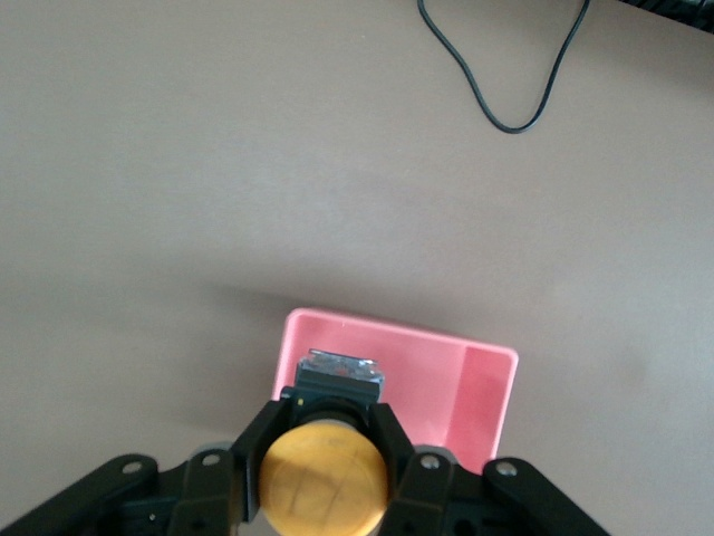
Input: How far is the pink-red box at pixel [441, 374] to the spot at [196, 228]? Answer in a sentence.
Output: A straight line from the pink-red box at pixel [441, 374] to the spot at [196, 228] would be 22 centimeters long.
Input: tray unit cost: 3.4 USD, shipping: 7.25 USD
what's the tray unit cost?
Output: The tray unit cost is 3.4 USD.
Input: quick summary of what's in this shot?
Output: A black gripper with a round yellow-orange object between its arms is over a pink tray on a plain greyish surface, with a dark cable at the top.
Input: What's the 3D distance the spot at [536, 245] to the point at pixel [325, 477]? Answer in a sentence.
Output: A string stretched from the spot at [536, 245] to the point at pixel [325, 477] would measure 27 centimeters.
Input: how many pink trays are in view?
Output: There is one pink tray.
